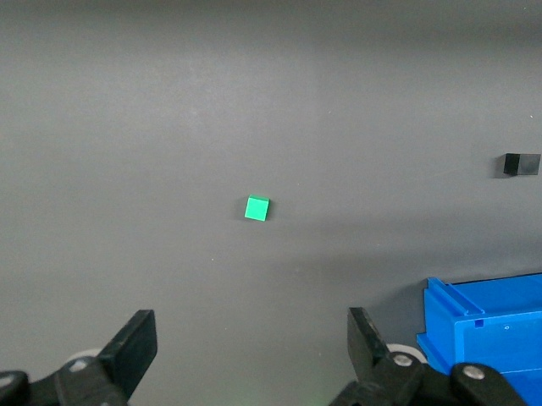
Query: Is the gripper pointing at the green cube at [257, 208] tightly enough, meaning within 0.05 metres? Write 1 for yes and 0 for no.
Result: 1
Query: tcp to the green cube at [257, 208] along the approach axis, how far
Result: around 42.6 centimetres
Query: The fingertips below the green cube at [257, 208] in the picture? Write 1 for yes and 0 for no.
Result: 1
